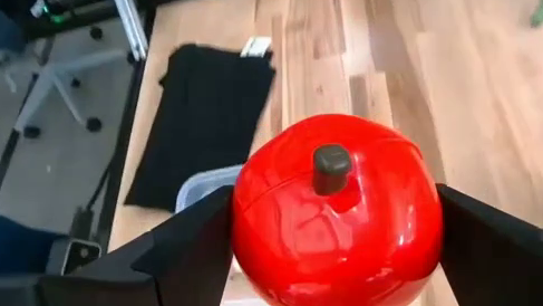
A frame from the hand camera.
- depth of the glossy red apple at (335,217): 0.080 m
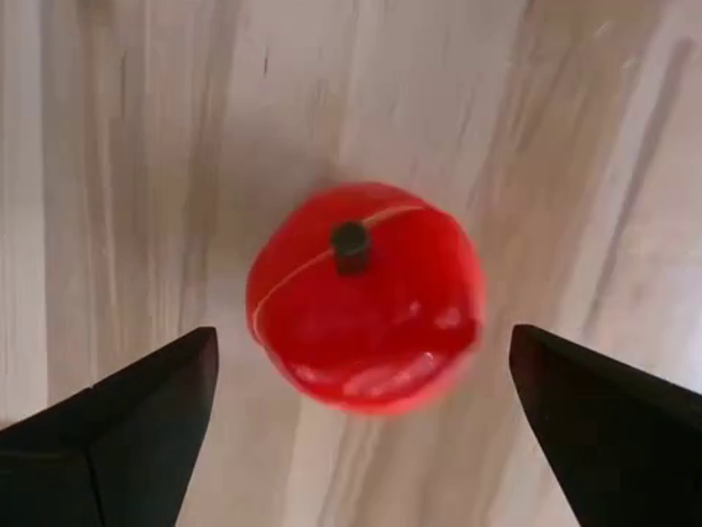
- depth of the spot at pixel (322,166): 0.143 m
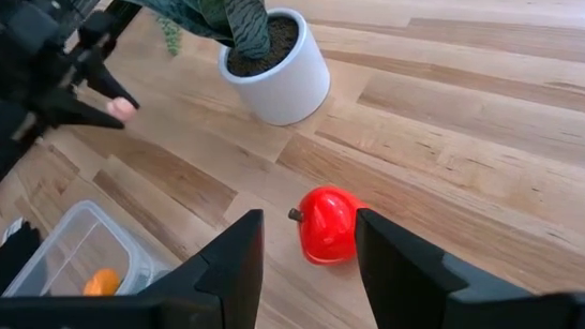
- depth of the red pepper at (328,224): 0.247 m
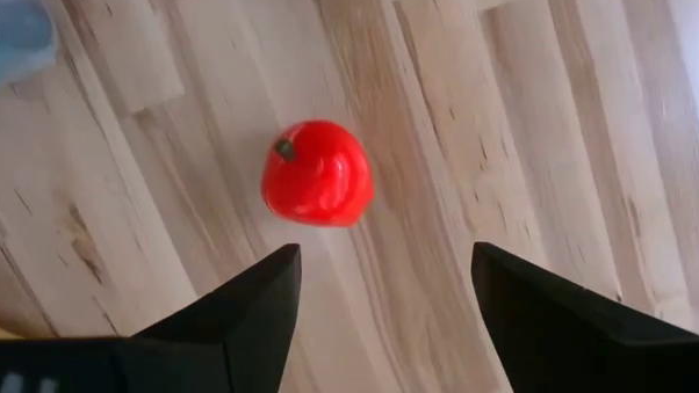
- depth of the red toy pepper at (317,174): 0.180 m
